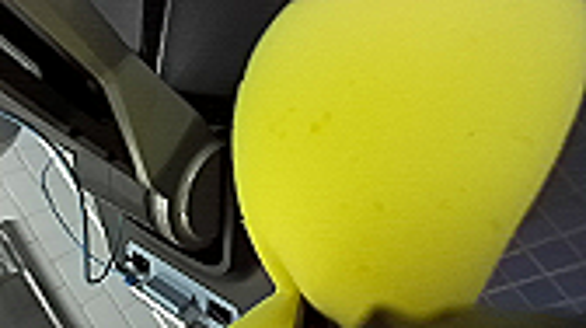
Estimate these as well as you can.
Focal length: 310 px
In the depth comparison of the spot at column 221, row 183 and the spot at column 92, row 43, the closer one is the spot at column 92, row 43.
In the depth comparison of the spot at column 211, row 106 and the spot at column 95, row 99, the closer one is the spot at column 95, row 99.
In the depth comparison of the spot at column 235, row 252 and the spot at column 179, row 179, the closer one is the spot at column 179, row 179.
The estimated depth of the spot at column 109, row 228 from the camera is 500 millimeters.
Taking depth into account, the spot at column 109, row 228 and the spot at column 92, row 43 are 390 millimeters apart.
